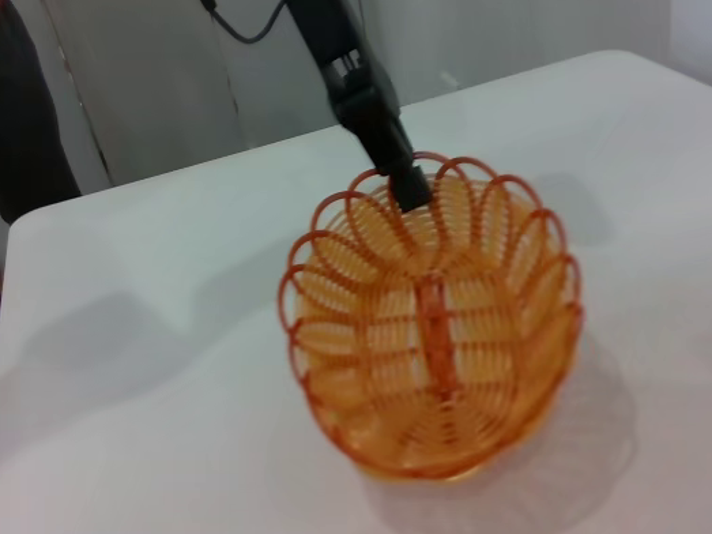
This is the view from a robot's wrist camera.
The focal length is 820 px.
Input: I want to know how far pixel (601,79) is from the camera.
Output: Approximately 31.5 in.
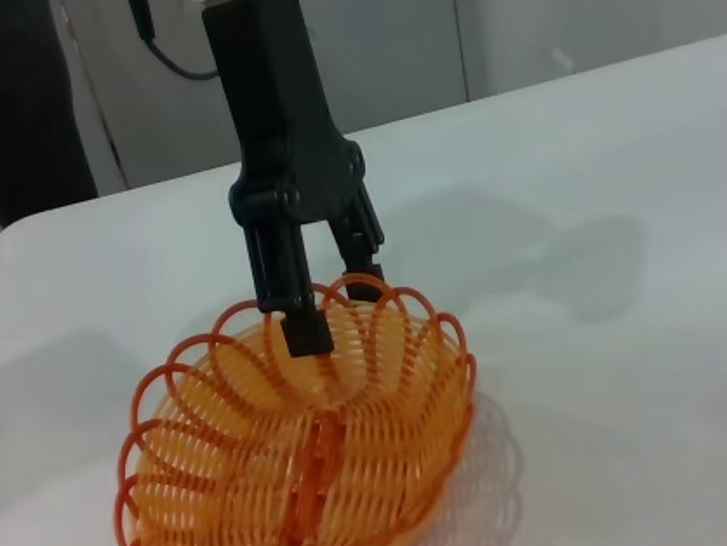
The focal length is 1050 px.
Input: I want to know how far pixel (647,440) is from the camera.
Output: Approximately 17.7 in.
